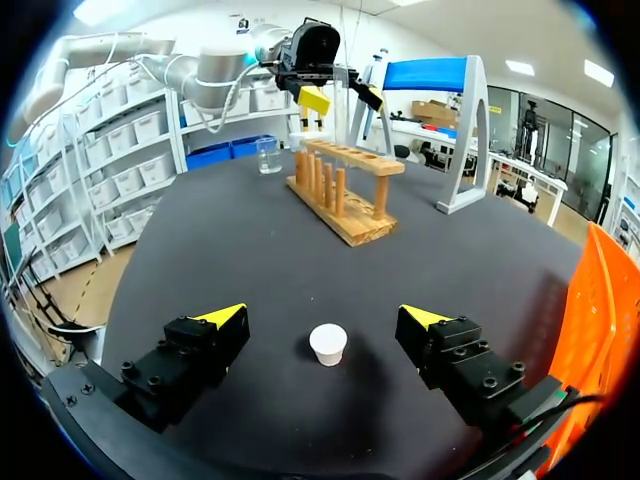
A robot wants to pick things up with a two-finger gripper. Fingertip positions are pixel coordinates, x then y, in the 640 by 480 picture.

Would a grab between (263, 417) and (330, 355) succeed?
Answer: No

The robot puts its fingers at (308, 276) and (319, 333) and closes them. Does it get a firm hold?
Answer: No

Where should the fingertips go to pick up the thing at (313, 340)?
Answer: [[295, 353], [361, 349]]

